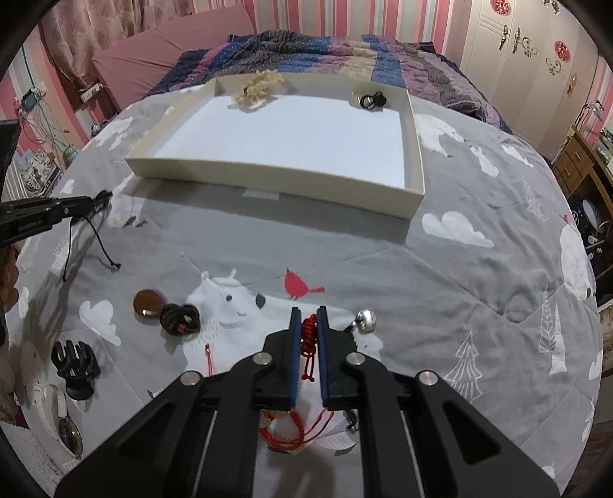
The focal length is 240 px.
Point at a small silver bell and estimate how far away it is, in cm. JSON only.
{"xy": [366, 320], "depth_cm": 15.3}
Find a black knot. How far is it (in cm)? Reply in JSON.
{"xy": [174, 321], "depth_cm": 13.6}
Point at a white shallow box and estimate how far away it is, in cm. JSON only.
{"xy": [267, 179], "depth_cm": 19.4}
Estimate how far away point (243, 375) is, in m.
0.062
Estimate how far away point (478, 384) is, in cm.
12.2
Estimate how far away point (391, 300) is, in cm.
15.9
